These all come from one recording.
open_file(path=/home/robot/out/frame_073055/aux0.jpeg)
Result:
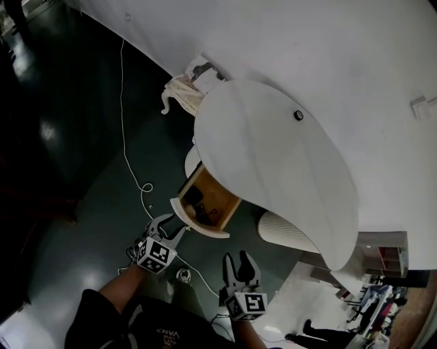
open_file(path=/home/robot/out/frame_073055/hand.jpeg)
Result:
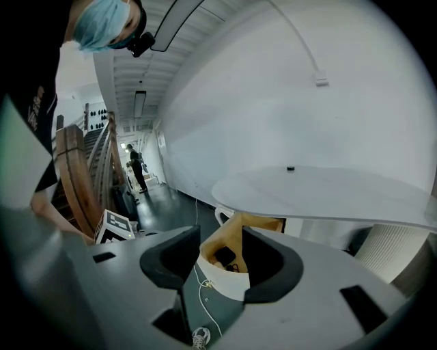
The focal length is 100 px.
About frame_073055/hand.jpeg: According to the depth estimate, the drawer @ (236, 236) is 0.4 metres from the camera.
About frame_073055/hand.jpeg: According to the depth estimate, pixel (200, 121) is 1.2 metres from the camera.
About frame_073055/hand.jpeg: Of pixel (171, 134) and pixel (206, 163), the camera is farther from pixel (171, 134).
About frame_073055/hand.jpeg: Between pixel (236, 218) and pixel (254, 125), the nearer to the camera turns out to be pixel (236, 218).
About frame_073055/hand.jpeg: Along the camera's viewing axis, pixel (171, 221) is 1.5 metres out.
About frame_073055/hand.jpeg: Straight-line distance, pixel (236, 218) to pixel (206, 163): 1.0 metres.
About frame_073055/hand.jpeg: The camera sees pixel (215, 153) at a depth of 1.2 metres.
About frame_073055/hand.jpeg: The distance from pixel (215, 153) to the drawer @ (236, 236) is 0.9 metres.
